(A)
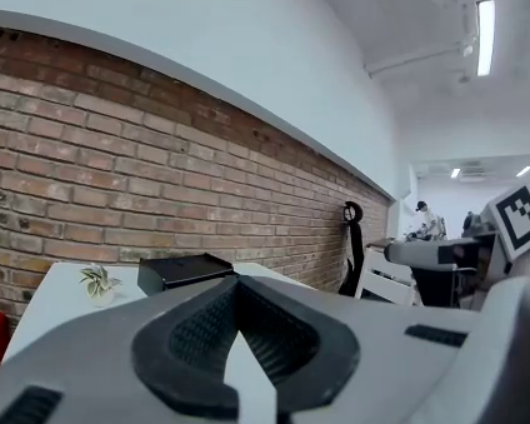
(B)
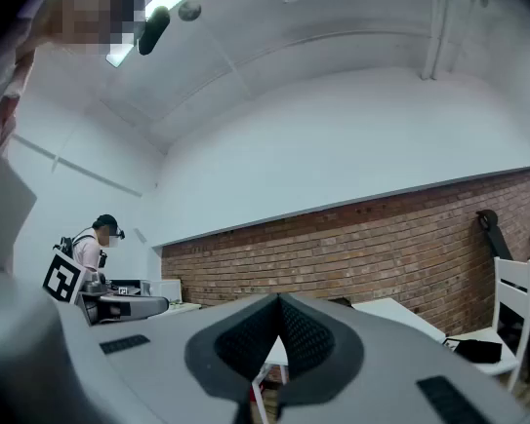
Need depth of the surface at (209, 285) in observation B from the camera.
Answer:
Roughly 1.286 metres.
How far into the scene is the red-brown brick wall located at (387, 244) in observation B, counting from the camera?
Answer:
Somewhere near 0.767 metres.
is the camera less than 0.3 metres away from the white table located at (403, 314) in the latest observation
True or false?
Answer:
False.
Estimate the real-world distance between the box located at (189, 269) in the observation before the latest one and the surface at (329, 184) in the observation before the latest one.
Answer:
Somewhere around 1.205 metres.
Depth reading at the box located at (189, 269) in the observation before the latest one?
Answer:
0.498 metres from the camera.
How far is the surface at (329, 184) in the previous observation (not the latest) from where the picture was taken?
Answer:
Somewhere near 1.413 metres.
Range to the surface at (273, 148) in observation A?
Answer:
Roughly 0.956 metres.
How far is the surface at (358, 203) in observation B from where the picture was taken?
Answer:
Its depth is about 0.944 metres.
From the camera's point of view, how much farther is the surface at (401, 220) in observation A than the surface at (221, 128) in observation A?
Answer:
The surface at (401, 220) in observation A is 2.359 metres farther back.
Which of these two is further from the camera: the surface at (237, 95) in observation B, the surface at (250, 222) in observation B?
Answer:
Probably the surface at (237, 95) in observation B.
